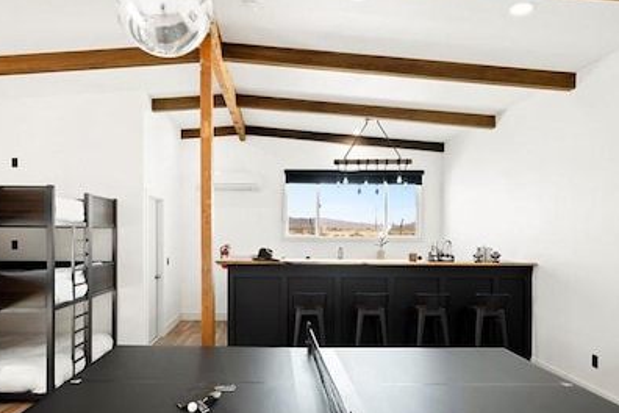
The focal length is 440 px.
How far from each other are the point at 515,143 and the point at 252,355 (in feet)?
14.2

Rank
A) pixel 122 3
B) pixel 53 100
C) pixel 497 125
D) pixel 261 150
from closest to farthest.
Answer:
pixel 122 3, pixel 53 100, pixel 497 125, pixel 261 150

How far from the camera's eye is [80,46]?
13.3ft

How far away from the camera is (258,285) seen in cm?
436

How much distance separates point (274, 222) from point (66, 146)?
3394 mm

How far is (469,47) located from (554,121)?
53.9 inches

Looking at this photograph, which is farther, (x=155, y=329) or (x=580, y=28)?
(x=155, y=329)

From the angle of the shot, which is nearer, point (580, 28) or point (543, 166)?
point (580, 28)

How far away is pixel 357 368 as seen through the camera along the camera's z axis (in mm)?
2159

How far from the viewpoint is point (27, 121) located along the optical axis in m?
4.85

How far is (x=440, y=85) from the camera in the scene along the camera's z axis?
4967 millimetres

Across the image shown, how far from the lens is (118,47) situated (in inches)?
165

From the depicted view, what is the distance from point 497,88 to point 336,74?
1.71m

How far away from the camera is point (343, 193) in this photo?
7.49 meters

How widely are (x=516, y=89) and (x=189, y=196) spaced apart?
4863 mm

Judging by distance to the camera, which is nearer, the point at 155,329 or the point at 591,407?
the point at 591,407

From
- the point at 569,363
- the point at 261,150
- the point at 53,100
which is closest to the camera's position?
the point at 569,363

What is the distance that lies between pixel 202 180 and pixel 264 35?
1416 mm

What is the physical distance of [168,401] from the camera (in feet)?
5.27

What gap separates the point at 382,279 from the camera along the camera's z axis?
455 centimetres

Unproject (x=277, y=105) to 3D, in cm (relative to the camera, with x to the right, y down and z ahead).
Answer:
(-45, -132, 595)

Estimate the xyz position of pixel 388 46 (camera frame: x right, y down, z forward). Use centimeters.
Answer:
(67, -138, 403)

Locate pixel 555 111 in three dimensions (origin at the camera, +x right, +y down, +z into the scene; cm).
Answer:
(239, -90, 459)
